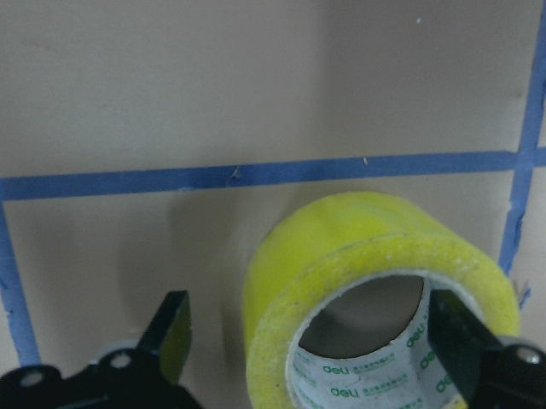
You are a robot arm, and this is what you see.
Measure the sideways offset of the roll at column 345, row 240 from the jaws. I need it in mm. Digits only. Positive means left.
-13
